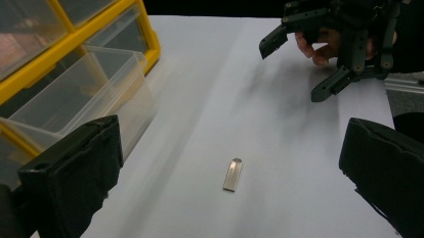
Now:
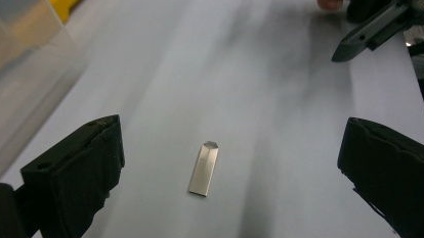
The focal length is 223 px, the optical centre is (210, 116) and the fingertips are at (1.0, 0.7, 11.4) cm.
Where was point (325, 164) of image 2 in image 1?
[323, 174]
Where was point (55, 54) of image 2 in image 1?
[136, 105]
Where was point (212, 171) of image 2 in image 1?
[238, 176]
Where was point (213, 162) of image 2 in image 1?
[239, 170]
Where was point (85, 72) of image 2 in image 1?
[155, 116]
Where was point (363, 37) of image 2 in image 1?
[324, 87]
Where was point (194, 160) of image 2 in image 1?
[226, 170]
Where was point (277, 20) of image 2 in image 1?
[285, 74]
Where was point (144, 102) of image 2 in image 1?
[193, 135]
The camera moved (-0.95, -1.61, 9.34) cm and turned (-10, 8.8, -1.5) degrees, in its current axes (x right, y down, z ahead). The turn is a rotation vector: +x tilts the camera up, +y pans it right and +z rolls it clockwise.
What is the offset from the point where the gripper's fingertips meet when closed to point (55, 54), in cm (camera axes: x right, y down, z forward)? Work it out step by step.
Same point in image 1: (136, 105)
Lens distortion: small
Corrected for the turn = (136, 105) rotated by (10, -8.8, 1.5) degrees = (94, 60)
Disparity in x = 94 - 55 = 39 px
Pixels from centre = 94 - 210 = -116 px
Depth = (focal length * move right - pixels from centre * move ahead) / disparity = (223 * (-0.95) - (-116) * 9.34) / 39 = (-211.85 - (-1083.44)) / 39 = 871.59 / 39 = 22.3 cm
Right of the camera = (x - centre x) * depth / focal length = (55 - 210) * 22.3 / 223 = -15.5 cm
Down from the camera = (y - centre y) * depth / focal length = (54 - 116) * 22.3 / 223 = -6.2 cm
Offset = (right, down, depth) - fingertips = (-15.5, -6.2, 22.3) - (1.0, 0.7, 11.4) = (-16.5, -6.9, 10.9) cm
Is that point where the fingertips would close? no
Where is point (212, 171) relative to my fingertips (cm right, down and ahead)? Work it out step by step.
Same point in image 1: (238, 176)
Lens distortion: small
Corrected for the turn = (238, 176) rotated by (10, -8.8, 1.5) degrees = (202, 136)
Disparity in y = 136 - 171 = -35 px
Pixels from centre = 136 - 116 = 20 px
Depth = (focal length * move down - pixels from centre * move ahead) / disparity = (223 * (-1.61) - 20 * 9.34) / (-35) = (-359.03 - 186.8) / (-35) = -545.83 / (-35) = 15.6 cm
Right of the camera = (x - centre x) * depth / focal length = (212 - 210) * 15.6 / 223 = 0.1 cm
Down from the camera = (y - centre y) * depth / focal length = (171 - 116) * 15.6 / 223 = 3.8 cm
Offset = (right, down, depth) - fingertips = (0.1, 3.8, 15.6) - (1.0, 0.7, 11.4) = (-0.9, 3.1, 4.2) cm
Is that point where the fingertips would close? no
